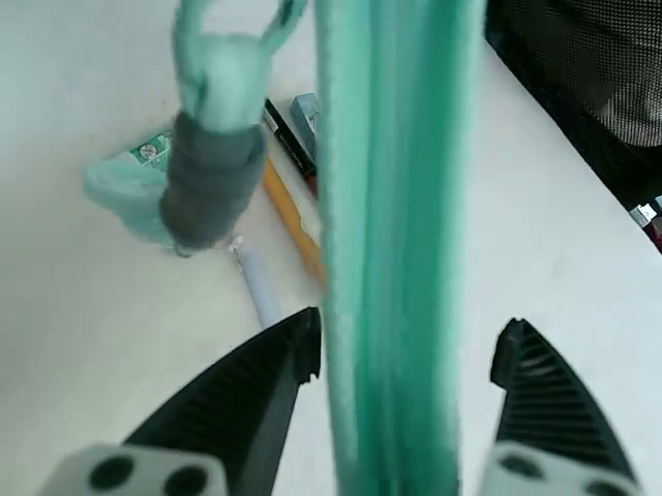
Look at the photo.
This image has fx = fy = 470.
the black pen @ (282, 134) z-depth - 31.9 cm
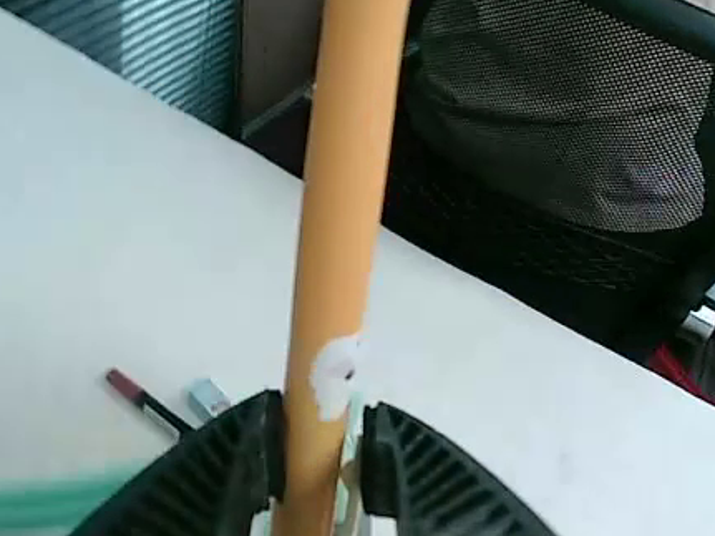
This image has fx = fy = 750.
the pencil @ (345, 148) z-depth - 11.4 cm
